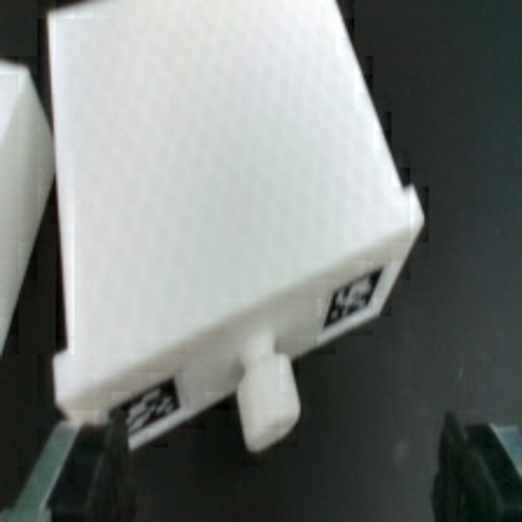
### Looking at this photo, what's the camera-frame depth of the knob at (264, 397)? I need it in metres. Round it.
0.12 m.

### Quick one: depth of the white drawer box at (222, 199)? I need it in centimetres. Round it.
12 cm.

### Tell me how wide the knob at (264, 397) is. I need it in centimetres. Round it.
2 cm.

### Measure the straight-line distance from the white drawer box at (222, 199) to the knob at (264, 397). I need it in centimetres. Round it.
4 cm.

